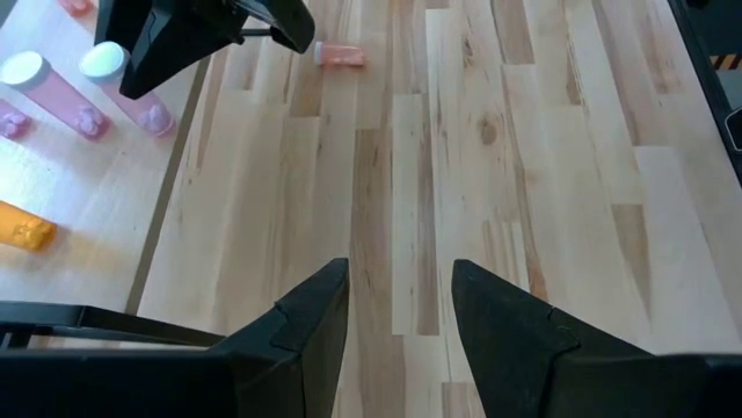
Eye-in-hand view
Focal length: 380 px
> If the hand sits mid-frame, which side of it, right or left, has more room to spare because of the pink bottle at pixel (29,74)?
right
> Should someone behind the camera, looking the same way, grab the pink bottle at pixel (29,74) with their right or left hand if they want to reach across their body?
right
